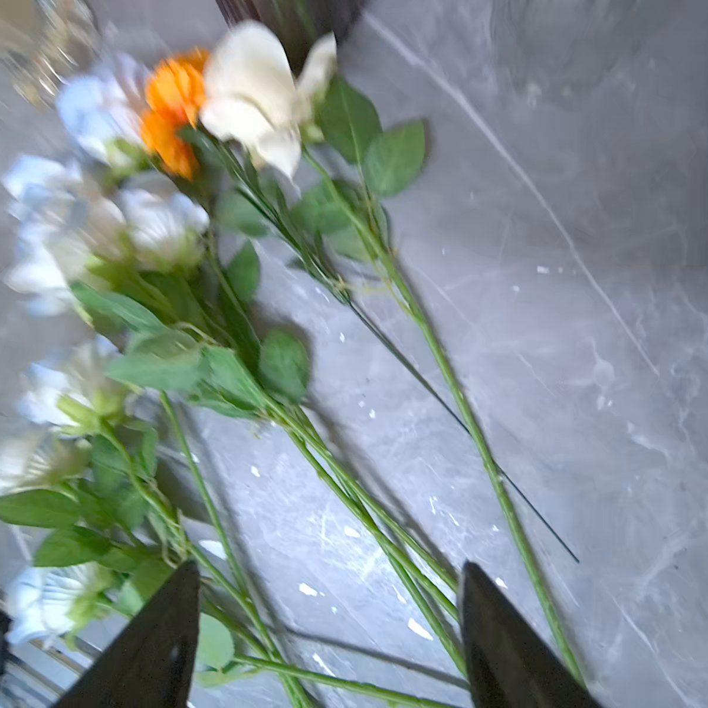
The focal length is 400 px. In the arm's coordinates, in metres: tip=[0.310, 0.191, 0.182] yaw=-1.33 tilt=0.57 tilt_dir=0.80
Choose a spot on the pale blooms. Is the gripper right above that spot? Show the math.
Pale blooms: at (51, 245)
Going straight down, the gripper lands at: (409, 442)
Error right in the image ≈ -0.192 m
Error up in the image ≈ 0.111 m
Image right, in the arm's axes = (cos(yaw), sin(yaw)) = (cos(-1.33), sin(-1.33)) = (0.238, -0.971)
Image up, in the arm's axes = (-sin(yaw), cos(yaw)) = (0.971, 0.238)
Move = error right * image right + error up * image up = -0.192 * (0.238, -0.971) + 0.111 * (0.971, 0.238) = (0.062, 0.213) m
New position = tip + move = (0.310, 0.191) + (0.062, 0.213) = (0.372, 0.404) m
Length of the move = sqrt(0.062^2 + 0.213^2) = 0.222 m
Lined up (within 0.02 m)? 0.222 >= 0.02, so no
